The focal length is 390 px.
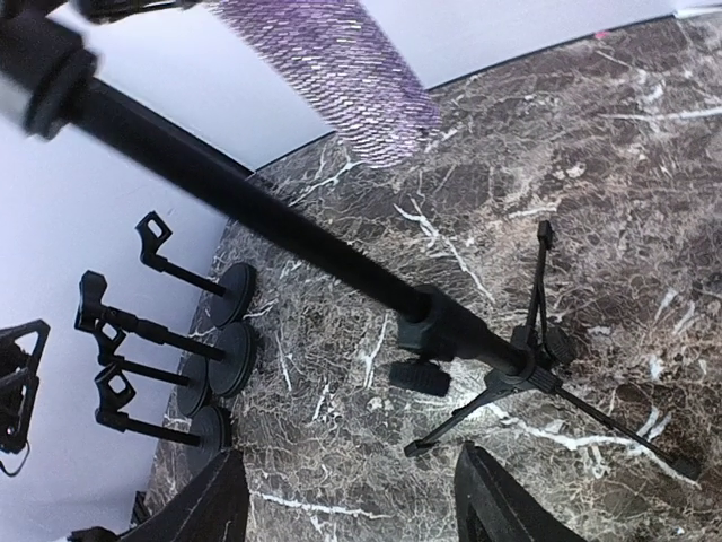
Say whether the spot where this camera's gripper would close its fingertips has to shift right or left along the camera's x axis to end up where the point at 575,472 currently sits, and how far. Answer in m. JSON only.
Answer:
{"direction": "right", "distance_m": 0.137}

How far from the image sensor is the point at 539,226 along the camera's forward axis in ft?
0.887

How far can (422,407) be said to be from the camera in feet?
0.940

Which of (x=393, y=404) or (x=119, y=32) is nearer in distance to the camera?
(x=393, y=404)

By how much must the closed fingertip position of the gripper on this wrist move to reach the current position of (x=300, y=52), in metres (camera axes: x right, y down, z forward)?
(-0.017, -0.124, 0.019)

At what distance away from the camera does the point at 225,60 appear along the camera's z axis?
515mm

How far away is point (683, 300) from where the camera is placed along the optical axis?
0.177 m

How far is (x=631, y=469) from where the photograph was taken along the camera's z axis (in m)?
0.163

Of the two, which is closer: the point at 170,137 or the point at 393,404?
the point at 170,137

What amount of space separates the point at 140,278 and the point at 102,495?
44.7 cm

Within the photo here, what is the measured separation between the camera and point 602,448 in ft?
0.593

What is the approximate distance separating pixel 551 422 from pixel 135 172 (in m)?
0.782

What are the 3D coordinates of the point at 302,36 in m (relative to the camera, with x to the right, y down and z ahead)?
(-0.015, -0.076, 0.109)

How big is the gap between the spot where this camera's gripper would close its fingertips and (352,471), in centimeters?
24.3

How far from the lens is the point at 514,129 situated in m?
0.327

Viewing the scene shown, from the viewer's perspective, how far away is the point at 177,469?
52.7cm

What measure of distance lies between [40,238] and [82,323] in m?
0.327

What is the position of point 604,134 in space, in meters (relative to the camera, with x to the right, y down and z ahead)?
(0.207, -0.112, 0.255)

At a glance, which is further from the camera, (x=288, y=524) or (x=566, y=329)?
(x=288, y=524)

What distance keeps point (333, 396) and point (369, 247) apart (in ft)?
0.518

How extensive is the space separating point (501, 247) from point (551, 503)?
0.635 feet

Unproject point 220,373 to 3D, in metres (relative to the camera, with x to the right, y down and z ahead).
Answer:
(-0.178, 0.138, 0.498)

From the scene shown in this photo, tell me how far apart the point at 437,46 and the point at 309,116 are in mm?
263

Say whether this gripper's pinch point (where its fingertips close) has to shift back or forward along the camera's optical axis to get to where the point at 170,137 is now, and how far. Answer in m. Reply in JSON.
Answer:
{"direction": "back", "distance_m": 0.019}

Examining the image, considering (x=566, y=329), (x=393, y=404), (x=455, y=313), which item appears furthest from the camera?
(x=393, y=404)

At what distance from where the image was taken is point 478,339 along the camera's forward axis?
0.142 meters

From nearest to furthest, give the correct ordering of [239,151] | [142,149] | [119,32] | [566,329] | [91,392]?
[142,149] → [566,329] → [119,32] → [91,392] → [239,151]
